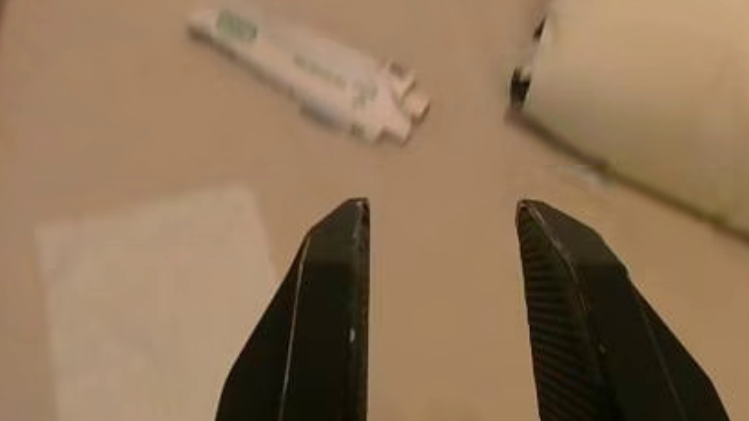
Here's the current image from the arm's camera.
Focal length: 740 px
which direction does the tissue need to be dragged to reach the tube, right or left?
1: left
2: right
Answer: 2: right
which way does the tissue move in the image to get to the tube, up or down?
1: down
2: up
Answer: 2: up
